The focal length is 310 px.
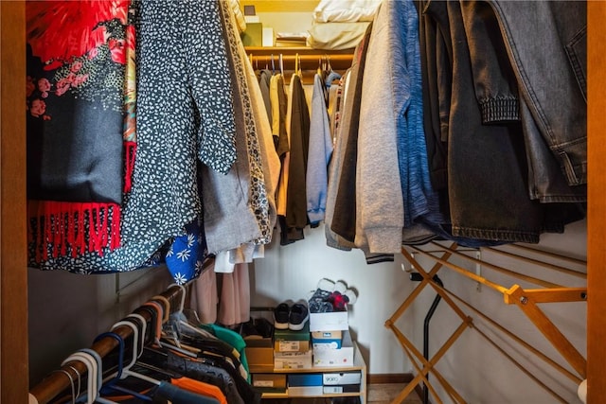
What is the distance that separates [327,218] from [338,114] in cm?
51

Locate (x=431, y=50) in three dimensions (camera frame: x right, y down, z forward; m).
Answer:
(0.27, -0.32, 0.64)

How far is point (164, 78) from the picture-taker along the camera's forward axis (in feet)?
1.61

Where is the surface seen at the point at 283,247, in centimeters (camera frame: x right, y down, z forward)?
(-13, 29, 197)

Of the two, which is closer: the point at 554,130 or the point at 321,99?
the point at 554,130

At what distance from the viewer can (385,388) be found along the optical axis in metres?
1.88

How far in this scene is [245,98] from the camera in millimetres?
665

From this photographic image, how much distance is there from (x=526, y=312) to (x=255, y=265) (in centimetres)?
165

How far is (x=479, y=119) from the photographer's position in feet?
1.71

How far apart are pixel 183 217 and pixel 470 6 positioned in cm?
57

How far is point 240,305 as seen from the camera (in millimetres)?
1648

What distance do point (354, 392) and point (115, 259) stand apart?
5.01 ft

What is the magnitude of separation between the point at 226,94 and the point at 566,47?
19.4 inches

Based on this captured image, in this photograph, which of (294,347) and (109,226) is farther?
(294,347)

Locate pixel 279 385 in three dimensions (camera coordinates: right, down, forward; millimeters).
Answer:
(-123, 972, 1615)

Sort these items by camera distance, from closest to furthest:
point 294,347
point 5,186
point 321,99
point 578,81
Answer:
point 5,186
point 578,81
point 321,99
point 294,347

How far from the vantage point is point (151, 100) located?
0.48 meters

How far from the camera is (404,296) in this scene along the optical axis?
1.97 meters

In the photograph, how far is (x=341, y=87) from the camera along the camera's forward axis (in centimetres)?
124

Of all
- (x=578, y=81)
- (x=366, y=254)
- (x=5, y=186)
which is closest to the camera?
(x=5, y=186)

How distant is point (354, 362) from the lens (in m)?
1.63

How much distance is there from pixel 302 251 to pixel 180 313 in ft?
3.08

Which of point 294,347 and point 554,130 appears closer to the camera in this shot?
point 554,130
